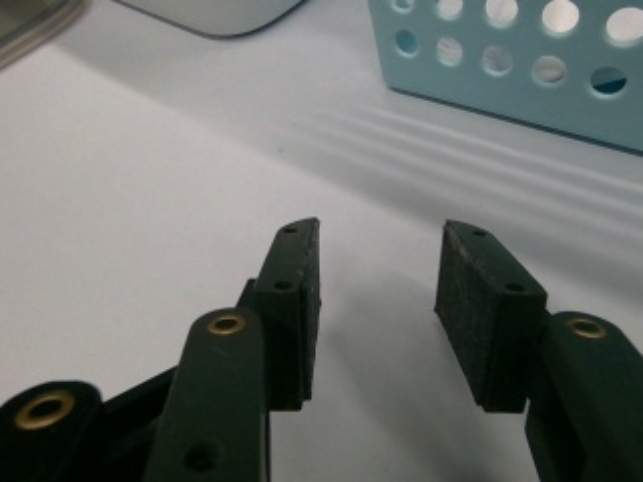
1. Pixel <537, 23> or pixel <75, 119>, which one's closer?
[A] pixel <75, 119>
[B] pixel <537, 23>
[B] pixel <537, 23>
2. From the camera, how far is pixel <579, 358>?
[A] 0.059 metres
[B] 0.227 metres
[C] 0.116 metres
[A] 0.059 metres
3. Can you tell if pixel <65, 280> is closer to the camera than pixel <591, 440>?
[A] No
[B] Yes
[A] No
4. How far is pixel <591, 440> to pixel <113, 340>?
[A] 0.124 metres
[B] 0.196 metres
[A] 0.124 metres
5. How far away from the viewer does pixel <113, 340> sit?
[A] 0.063 metres
[B] 0.132 metres
[B] 0.132 metres
6. Give the depth of pixel <266, 155> relative to the camera.
[A] 0.094 metres
[B] 0.159 metres
[C] 0.056 metres
[D] 0.033 metres
[B] 0.159 metres
